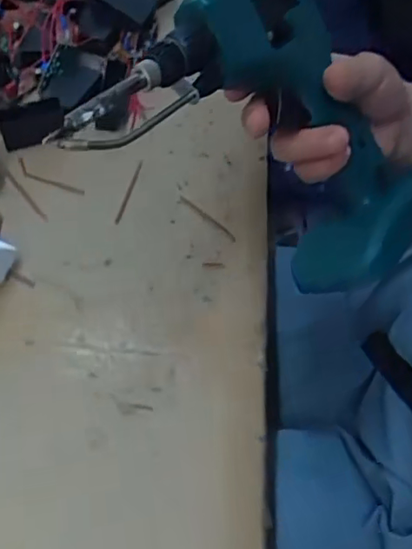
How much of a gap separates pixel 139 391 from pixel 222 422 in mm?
54

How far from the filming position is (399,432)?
1.483 ft

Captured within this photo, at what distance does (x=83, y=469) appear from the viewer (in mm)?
323

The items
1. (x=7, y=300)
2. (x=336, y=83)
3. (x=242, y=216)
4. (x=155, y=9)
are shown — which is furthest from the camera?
(x=155, y=9)

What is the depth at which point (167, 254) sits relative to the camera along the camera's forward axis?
1.312 feet

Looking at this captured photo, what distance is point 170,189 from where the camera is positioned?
42.8 centimetres

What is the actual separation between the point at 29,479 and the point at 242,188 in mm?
253

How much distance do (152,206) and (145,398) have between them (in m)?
0.145

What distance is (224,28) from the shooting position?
0.931 feet

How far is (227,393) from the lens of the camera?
0.351 meters

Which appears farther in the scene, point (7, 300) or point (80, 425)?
point (7, 300)

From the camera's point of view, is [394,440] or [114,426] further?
[394,440]

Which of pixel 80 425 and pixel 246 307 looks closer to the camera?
pixel 80 425

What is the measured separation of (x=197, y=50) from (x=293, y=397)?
41.5cm

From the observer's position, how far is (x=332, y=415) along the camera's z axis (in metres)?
0.575

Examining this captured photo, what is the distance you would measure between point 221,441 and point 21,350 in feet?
0.448

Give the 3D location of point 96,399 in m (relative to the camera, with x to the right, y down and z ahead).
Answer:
(-0.066, 0.076, 0.341)

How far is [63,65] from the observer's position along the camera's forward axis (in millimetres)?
460

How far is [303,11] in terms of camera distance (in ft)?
1.064

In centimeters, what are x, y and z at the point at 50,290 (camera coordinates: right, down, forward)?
(-10.4, 1.1, 37.6)

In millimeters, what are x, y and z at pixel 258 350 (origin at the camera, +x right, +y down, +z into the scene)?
(34, 49, 369)

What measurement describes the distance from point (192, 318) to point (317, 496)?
24.6cm

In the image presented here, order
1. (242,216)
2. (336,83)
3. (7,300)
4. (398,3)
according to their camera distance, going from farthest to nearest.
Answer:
1. (398,3)
2. (242,216)
3. (7,300)
4. (336,83)
